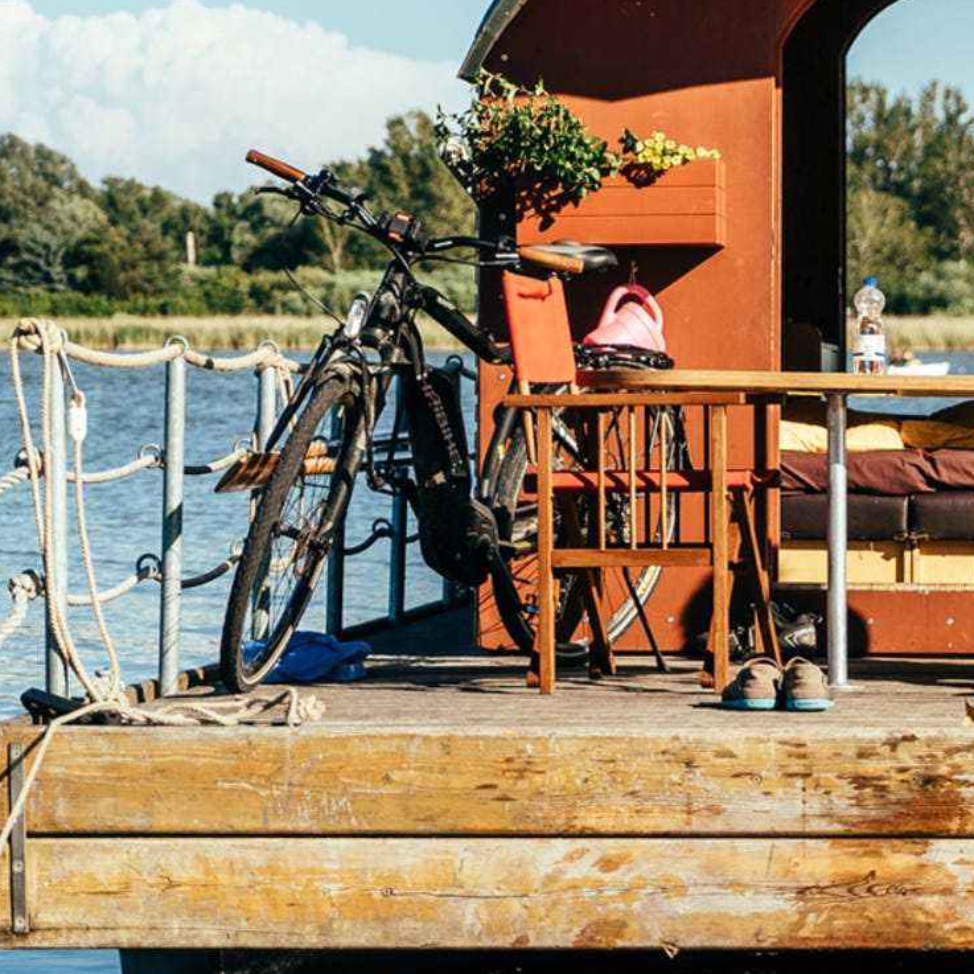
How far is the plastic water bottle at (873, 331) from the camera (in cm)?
935.9
